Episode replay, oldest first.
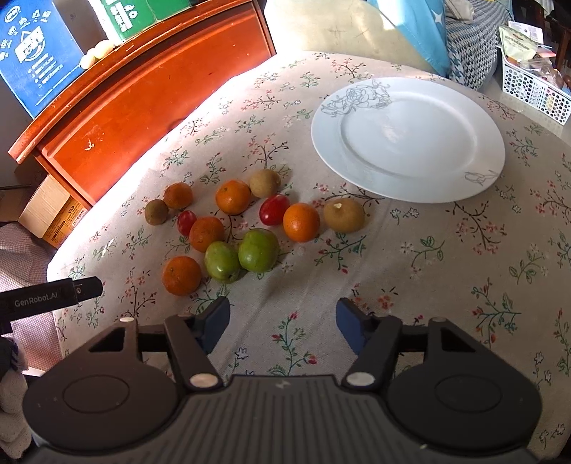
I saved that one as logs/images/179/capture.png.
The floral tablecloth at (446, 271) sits 16.4 cm from the camera.
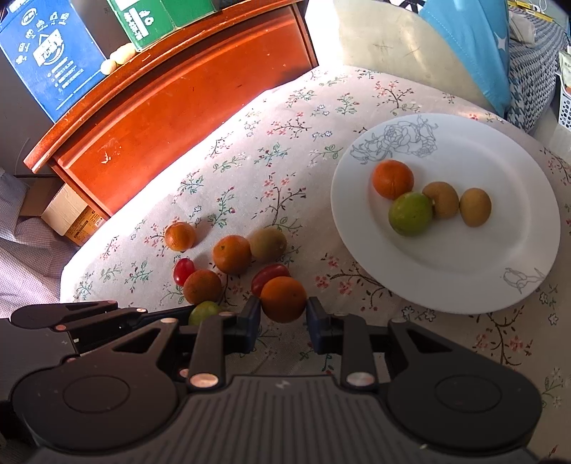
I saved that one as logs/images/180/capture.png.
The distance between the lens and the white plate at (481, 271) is 14.3 cm.
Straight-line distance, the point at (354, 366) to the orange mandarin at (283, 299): 7.7 cm.
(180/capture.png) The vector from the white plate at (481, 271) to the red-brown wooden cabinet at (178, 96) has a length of 40.6 cm.
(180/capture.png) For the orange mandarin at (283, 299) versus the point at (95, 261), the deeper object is the point at (95, 261).
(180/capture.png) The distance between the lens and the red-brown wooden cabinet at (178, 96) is 32.2 cm.
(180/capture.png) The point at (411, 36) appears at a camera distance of 22.8 cm.
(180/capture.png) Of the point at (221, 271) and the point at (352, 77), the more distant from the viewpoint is the point at (352, 77).
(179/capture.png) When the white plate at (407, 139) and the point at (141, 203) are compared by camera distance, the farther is the point at (141, 203).
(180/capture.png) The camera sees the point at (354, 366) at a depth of 6.3 cm.
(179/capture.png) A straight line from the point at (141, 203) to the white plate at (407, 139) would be 31.5 cm long.
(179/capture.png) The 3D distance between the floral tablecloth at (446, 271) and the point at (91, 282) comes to 28.3 cm.
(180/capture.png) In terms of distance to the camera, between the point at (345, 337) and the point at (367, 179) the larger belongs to the point at (367, 179).
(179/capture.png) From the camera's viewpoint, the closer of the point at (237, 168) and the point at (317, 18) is the point at (237, 168).
